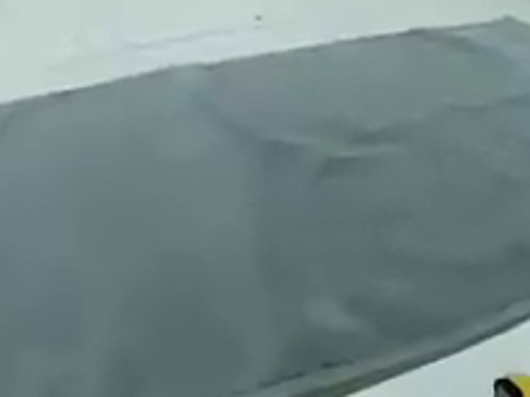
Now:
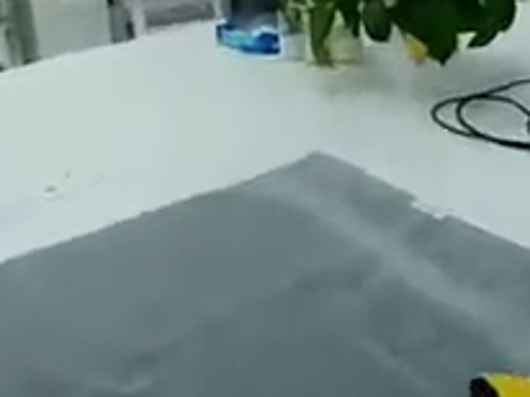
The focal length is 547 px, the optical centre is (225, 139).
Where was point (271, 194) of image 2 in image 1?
[473, 38]
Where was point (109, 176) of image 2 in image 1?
[317, 13]
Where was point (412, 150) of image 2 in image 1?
out of view
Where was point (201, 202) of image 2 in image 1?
[409, 38]
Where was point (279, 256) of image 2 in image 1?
[485, 81]
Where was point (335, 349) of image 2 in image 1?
out of view
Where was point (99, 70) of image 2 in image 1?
out of view
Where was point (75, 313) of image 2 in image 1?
[299, 100]
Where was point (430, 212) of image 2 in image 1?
out of view
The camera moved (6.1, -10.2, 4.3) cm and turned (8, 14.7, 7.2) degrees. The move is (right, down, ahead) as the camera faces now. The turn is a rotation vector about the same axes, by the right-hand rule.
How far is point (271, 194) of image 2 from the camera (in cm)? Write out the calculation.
In image 1: (473, 38)
Lens distortion: too large to triangulate
Depth by eye ≈ 53.5 cm
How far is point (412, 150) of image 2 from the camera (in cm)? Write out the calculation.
In image 1: out of view, so can't triangulate
Depth by eye ≈ 59.5 cm
